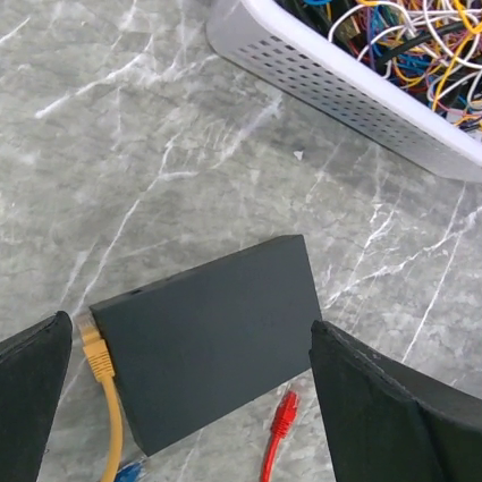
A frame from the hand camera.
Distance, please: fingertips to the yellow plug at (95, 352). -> approximately 12.8 centimetres
